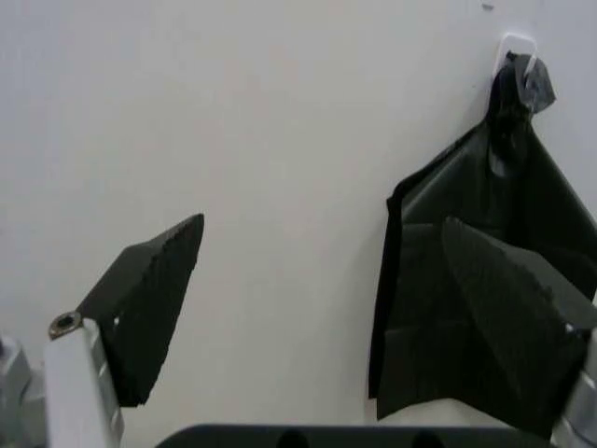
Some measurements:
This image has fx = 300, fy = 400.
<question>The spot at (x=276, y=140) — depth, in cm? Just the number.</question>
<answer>43.4</answer>
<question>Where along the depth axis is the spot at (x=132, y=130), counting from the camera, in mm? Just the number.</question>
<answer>422</answer>
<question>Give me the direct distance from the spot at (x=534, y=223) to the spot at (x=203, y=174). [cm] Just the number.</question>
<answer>48.5</answer>
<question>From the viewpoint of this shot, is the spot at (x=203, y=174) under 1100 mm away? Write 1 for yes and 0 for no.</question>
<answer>1</answer>
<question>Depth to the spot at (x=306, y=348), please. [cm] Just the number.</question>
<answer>49.7</answer>
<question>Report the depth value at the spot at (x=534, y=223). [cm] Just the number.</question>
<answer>44.0</answer>
